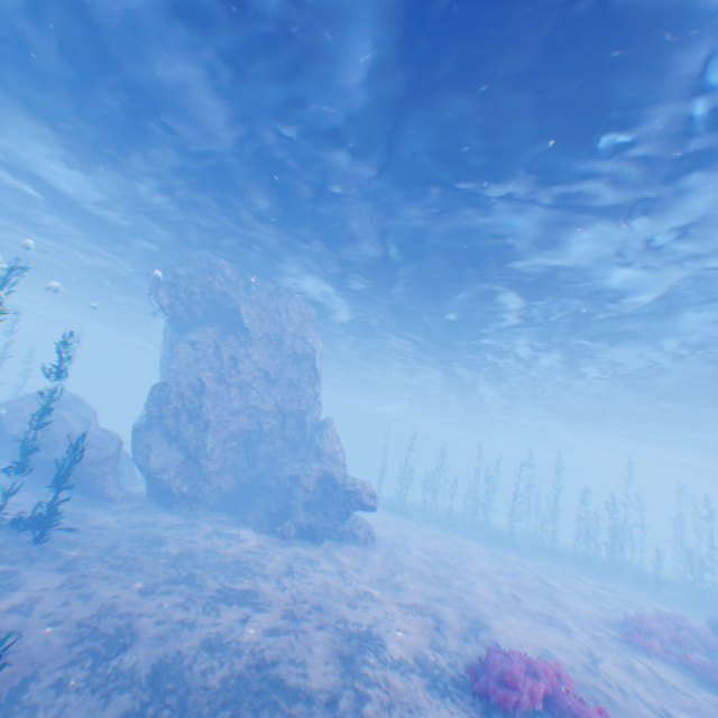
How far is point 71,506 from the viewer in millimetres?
13078

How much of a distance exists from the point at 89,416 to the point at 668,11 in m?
23.9

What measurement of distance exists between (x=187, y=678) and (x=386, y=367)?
2943 centimetres

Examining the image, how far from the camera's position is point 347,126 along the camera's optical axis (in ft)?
33.4

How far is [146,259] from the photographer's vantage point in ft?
73.9

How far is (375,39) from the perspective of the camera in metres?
7.93

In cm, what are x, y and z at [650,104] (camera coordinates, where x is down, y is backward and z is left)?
(-563, -795, -645)

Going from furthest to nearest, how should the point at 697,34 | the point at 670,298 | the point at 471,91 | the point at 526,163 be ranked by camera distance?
the point at 670,298 > the point at 526,163 > the point at 471,91 > the point at 697,34

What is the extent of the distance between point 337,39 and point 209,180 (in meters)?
7.75

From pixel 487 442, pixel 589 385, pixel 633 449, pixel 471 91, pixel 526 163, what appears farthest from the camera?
pixel 487 442

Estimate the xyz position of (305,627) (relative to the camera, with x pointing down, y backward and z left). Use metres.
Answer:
(6.23, -8.32, 1.24)

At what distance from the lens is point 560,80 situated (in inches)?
310

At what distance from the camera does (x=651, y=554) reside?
51750mm

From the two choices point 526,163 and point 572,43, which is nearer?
point 572,43

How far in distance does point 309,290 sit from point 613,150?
51.0ft

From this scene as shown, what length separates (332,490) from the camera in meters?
16.6

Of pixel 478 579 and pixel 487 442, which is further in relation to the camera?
pixel 487 442

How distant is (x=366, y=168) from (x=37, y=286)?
39116 millimetres

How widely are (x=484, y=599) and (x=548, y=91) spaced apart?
626 inches

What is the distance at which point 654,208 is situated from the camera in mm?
10500

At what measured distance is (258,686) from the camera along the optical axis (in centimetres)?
615

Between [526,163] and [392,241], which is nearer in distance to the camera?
[526,163]

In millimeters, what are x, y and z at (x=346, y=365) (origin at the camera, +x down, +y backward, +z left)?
(643, -37406, 1344)
